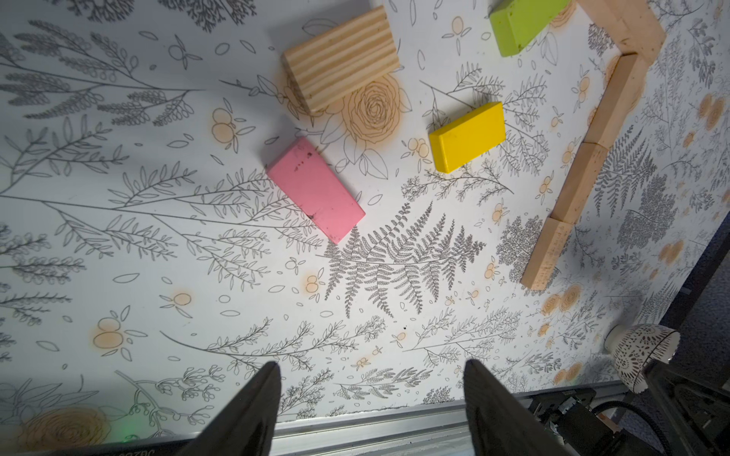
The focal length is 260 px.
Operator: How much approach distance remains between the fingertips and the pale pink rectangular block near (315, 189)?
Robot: 8.3 cm
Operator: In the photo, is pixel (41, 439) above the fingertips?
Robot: No
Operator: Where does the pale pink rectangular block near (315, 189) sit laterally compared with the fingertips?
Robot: 3.2 cm to the left
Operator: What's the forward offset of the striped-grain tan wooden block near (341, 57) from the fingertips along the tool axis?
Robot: 9.7 cm
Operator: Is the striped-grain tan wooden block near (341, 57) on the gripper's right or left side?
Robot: Left
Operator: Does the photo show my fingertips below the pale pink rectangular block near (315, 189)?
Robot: Yes
